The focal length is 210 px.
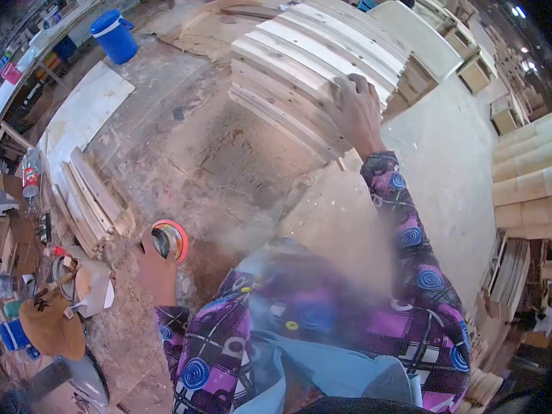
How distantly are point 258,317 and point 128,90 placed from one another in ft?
2.50

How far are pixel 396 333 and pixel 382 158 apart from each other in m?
0.25

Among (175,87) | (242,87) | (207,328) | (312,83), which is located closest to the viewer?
(207,328)

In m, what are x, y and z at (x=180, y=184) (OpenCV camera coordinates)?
(-0.241, -0.058, 0.493)

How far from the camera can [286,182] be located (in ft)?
1.69

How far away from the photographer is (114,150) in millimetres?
489

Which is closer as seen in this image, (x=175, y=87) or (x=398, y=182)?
(x=398, y=182)

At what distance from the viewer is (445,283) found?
0.21m

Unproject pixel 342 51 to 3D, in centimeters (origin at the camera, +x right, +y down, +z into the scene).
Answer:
(15.4, -34.7, 36.4)

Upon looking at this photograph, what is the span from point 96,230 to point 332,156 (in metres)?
0.64

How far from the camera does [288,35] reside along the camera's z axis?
13.97 inches

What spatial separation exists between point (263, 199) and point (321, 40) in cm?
41.0

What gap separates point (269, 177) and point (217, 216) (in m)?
0.16

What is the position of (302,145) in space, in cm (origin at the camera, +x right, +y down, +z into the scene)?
(6.8, -15.7, 52.3)

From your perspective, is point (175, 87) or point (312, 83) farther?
point (175, 87)

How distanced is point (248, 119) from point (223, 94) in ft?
0.38

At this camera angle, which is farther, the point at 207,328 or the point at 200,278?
the point at 200,278

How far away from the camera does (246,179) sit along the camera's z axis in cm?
50.8

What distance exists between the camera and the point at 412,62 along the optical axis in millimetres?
1089

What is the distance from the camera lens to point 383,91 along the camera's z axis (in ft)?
1.15

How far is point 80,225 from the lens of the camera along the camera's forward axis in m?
0.42

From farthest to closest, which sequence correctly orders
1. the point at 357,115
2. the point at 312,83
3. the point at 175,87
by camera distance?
the point at 175,87 → the point at 312,83 → the point at 357,115

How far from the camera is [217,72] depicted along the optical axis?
0.55 meters
